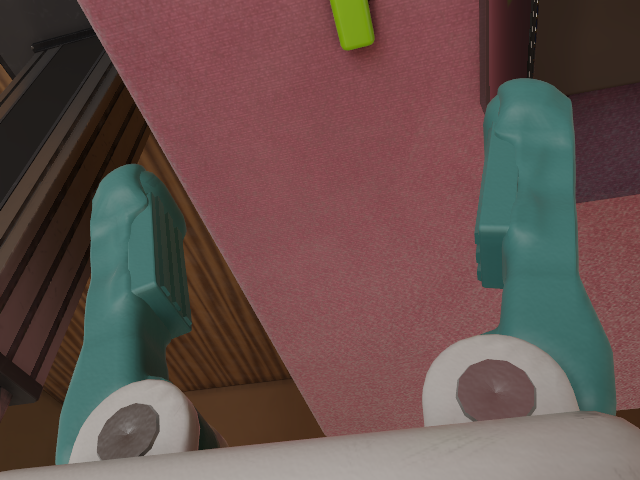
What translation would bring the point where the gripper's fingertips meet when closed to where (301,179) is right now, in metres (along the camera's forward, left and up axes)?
(0.370, 0.018, 0.039)

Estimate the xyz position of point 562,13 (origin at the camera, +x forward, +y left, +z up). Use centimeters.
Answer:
(35.9, -16.8, 15.7)

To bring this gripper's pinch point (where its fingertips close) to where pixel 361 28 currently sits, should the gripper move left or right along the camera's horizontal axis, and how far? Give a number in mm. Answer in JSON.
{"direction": "right", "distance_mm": 30}

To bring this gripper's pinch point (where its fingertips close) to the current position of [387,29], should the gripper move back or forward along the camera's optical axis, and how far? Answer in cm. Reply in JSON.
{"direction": "forward", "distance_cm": 26.7}

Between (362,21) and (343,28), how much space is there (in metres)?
0.014

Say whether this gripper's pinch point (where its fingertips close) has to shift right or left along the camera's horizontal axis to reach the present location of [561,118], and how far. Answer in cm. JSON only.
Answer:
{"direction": "right", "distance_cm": 4.4}

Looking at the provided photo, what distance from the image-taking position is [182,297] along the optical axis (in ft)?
0.351

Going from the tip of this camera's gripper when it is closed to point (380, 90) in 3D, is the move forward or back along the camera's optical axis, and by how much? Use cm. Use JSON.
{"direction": "forward", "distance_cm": 30.3}

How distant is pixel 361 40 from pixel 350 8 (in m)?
0.025

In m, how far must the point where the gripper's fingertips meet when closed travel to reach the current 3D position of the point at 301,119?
0.334

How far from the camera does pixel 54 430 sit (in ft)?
7.698

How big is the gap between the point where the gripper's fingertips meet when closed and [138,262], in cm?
4.7

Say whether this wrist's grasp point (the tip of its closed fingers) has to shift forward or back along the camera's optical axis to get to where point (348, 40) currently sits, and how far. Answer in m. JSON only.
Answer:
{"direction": "forward", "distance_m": 0.262}

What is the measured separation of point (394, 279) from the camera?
593mm

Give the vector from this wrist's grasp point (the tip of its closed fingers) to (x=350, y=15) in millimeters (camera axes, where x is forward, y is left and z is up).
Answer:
(249, -22, 142)

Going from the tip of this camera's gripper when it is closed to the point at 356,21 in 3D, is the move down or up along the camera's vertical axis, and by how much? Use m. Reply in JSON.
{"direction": "up", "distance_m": 0.139}

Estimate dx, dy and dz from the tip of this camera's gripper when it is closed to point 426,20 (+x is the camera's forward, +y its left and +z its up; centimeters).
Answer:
(26.2, -7.8, 14.4)

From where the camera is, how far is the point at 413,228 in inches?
21.08

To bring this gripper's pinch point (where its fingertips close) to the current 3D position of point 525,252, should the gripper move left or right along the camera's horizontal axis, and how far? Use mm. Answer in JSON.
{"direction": "right", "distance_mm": 31}
